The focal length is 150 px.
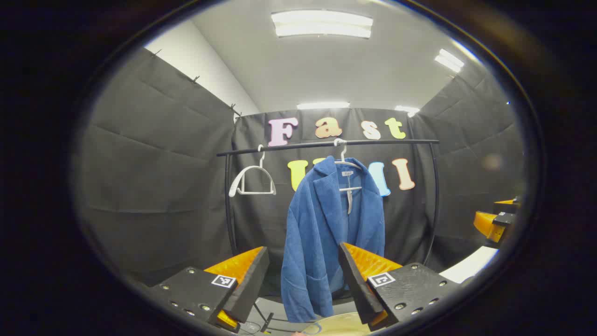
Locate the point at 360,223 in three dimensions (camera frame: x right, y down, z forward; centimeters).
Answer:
(21.5, 20.6, 45.4)

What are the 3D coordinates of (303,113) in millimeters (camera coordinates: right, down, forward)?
(46, -615, 1312)

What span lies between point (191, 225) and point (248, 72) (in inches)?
97.51

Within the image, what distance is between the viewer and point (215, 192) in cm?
95.8

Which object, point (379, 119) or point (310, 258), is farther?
point (379, 119)

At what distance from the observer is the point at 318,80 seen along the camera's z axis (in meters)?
2.050

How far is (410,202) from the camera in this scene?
0.826m

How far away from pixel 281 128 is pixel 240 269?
128.7cm

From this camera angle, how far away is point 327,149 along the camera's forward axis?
3.806 feet

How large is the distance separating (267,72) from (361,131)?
1.925m

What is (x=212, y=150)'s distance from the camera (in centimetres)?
100.5

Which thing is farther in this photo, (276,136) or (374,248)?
(276,136)

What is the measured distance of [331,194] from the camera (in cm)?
37.2

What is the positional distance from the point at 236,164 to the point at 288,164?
0.440m

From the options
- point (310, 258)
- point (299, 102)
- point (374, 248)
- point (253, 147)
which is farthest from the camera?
point (299, 102)

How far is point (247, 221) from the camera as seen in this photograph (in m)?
0.976

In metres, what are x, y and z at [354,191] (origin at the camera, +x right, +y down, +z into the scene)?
(0.200, 0.083, 0.504)

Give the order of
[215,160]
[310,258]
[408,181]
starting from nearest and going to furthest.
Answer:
1. [310,258]
2. [408,181]
3. [215,160]

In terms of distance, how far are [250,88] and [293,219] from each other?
277.0 cm

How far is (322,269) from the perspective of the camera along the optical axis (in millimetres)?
323

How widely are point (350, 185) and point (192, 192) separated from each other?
89.3 centimetres

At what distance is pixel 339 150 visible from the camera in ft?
3.750

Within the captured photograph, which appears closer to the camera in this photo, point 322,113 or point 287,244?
point 287,244
